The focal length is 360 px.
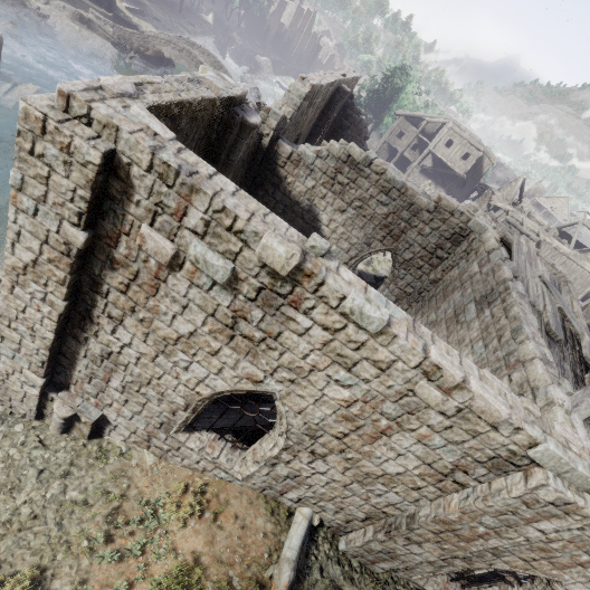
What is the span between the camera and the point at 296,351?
6.19m

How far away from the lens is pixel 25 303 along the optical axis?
7.20 m

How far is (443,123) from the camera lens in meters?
44.7

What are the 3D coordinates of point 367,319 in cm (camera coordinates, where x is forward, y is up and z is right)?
(536, -36, 109)

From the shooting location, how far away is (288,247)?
520cm

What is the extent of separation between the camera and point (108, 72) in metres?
34.6

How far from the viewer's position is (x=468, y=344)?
1020cm

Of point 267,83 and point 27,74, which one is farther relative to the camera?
point 267,83

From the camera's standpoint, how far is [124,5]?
45200mm

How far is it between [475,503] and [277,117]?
1303 cm

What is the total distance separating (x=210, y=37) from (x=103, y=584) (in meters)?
80.3

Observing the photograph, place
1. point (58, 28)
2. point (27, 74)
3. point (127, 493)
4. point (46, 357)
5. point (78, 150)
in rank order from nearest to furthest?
point (78, 150) → point (46, 357) → point (127, 493) → point (27, 74) → point (58, 28)

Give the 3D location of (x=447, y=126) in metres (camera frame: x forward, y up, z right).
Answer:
(39.90, 18.61, 16.97)

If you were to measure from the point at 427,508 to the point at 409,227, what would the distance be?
1015cm

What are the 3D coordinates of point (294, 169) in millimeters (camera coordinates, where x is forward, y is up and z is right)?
(14435, 5005, 1)

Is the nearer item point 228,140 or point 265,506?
point 265,506

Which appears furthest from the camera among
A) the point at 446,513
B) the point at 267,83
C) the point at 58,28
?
the point at 267,83

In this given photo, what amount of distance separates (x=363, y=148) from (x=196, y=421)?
2893 centimetres

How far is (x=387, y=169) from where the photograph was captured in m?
13.4

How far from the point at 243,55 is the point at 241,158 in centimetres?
7976

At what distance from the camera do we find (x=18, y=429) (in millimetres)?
9448

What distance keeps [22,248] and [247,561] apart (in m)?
7.71

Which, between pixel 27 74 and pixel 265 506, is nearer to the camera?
pixel 265 506
